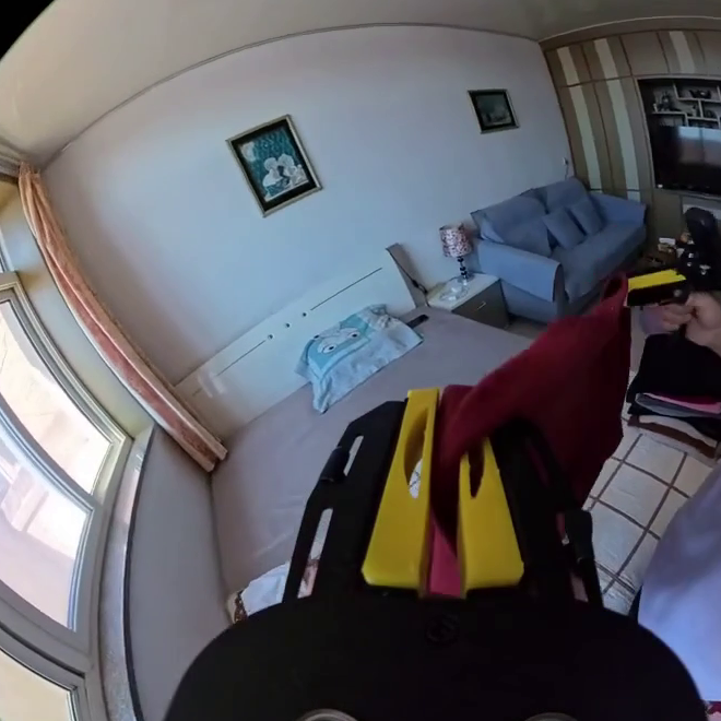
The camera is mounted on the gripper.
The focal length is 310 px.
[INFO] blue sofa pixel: (563, 243)
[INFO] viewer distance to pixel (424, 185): 2.45 m
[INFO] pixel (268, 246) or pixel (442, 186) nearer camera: Pixel (268, 246)
